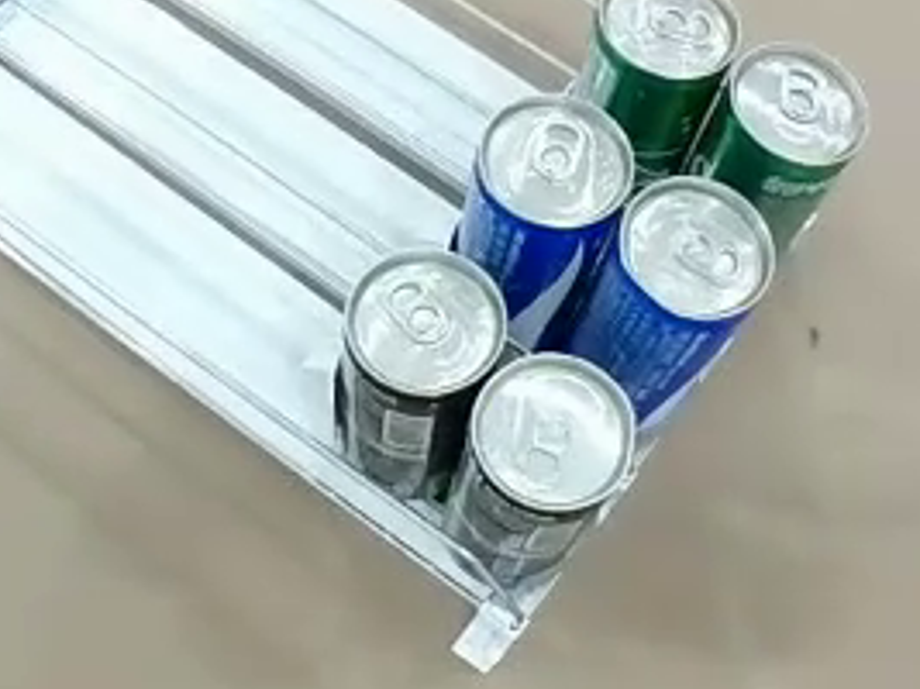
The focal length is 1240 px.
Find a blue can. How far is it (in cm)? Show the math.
Pixel: (549, 187)
Opposite edges: (469, 189), (606, 246)
Size in the image = √((606 − 469)² + (246 − 189)²) = 148 px
Real size ≈ 4.8 cm
Distance = focal length × real size / size in the image = 1240 × 4.8 / 148 = 40.2 cm
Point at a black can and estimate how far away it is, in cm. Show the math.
Pixel: (425, 315)
Opposite edges: (346, 342), (474, 394)
Size in the image = √((474 − 346)² + (394 − 342)²) = 138 px
Real size ≈ 4.3 cm
Distance = focal length × real size / size in the image = 1240 × 4.3 / 138 = 38.6 cm
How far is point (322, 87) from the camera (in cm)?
55.5
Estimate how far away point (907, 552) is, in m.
0.504
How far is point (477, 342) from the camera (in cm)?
39.0
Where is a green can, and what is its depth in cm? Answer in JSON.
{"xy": [663, 25], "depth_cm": 41.2}
